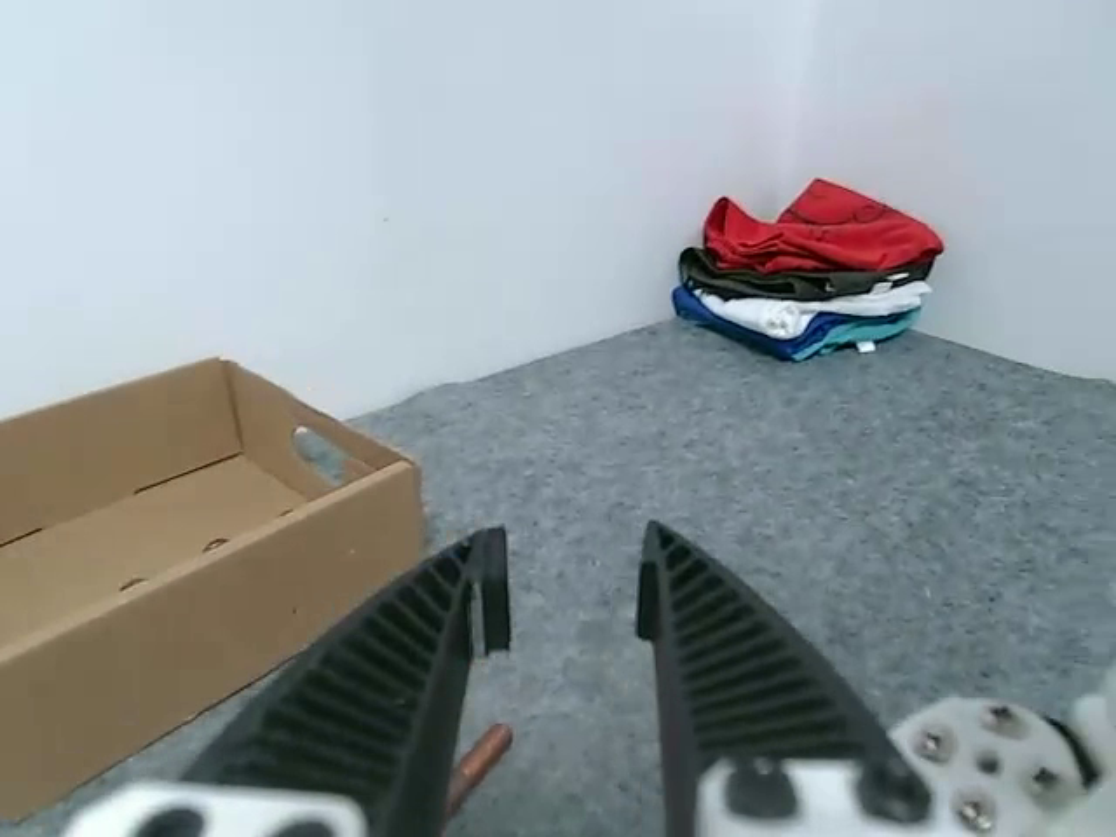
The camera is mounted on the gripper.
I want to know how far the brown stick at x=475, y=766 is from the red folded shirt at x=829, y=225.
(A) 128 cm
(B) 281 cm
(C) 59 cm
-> C
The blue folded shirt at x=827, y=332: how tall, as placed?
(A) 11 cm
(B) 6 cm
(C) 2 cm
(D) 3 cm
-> D
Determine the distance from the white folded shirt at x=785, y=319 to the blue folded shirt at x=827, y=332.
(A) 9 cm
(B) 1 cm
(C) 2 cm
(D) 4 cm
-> D
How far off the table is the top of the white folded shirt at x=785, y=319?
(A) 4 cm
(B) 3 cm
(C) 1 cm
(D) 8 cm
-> A
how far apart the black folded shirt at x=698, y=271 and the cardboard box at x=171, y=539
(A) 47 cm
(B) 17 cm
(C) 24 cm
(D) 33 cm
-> A
